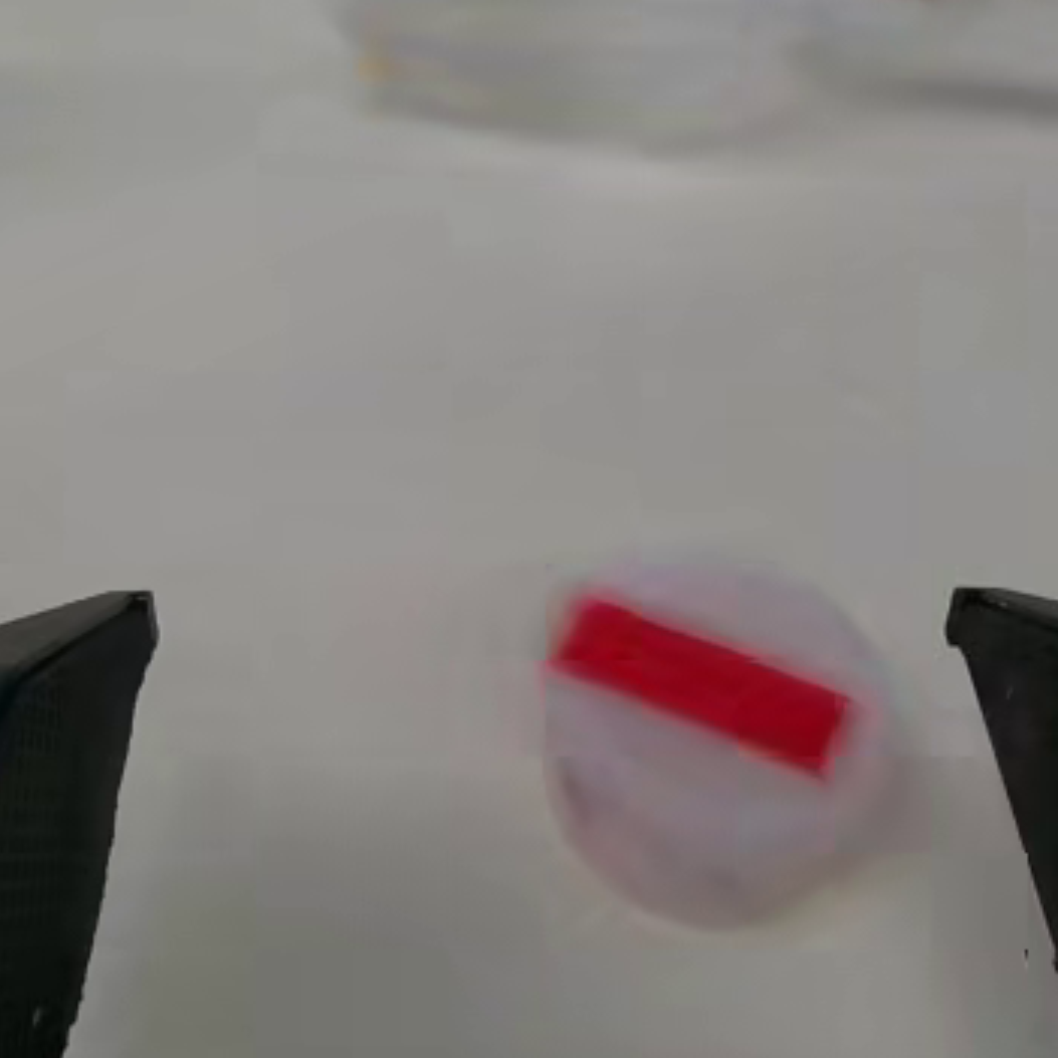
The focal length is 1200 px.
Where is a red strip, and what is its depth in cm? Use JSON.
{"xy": [625, 652], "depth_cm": 15.6}
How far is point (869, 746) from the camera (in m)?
0.15
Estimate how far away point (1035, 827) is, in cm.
9.1
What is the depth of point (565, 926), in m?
0.14
